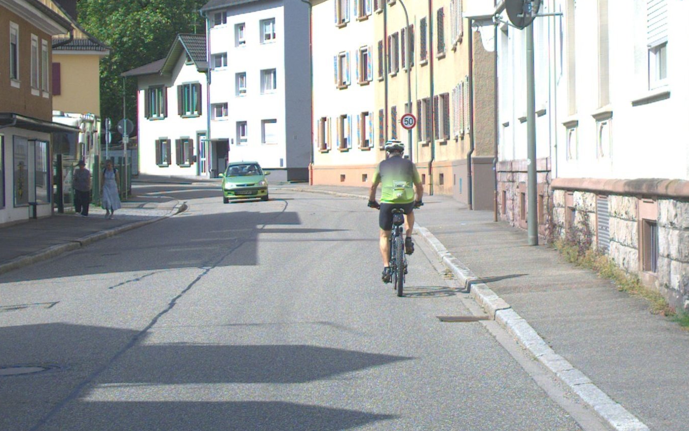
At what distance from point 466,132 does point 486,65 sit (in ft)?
31.3

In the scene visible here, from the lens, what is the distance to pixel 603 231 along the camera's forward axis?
21673mm

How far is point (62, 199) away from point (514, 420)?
3754 centimetres

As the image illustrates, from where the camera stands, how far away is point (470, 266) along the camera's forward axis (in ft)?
76.8

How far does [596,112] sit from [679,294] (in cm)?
725

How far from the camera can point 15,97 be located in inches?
1559

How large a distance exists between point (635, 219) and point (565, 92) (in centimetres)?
818

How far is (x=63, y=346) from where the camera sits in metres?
14.7

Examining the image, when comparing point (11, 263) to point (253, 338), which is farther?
point (11, 263)

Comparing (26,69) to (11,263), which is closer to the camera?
(11,263)

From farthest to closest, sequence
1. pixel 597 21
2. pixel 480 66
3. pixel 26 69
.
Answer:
1. pixel 480 66
2. pixel 26 69
3. pixel 597 21

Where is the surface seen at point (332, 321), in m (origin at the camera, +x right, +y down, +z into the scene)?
(-0.12, 1.00, 16.63)

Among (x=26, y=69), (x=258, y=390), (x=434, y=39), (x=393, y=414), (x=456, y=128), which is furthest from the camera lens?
(x=434, y=39)

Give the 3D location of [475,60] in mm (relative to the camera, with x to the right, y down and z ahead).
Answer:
(3954, -4642, 52303)

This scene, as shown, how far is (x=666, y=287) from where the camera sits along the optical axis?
16.6 metres

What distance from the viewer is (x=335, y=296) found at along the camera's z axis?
19.6 m

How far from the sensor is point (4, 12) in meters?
38.3

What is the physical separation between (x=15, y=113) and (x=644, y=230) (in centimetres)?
2143

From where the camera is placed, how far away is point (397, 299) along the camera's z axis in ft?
63.1

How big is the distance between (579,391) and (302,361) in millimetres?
2498

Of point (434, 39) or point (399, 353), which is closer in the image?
point (399, 353)

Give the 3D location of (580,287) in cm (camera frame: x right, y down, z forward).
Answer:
(250, 75, 1841)

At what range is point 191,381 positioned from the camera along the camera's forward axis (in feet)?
39.8
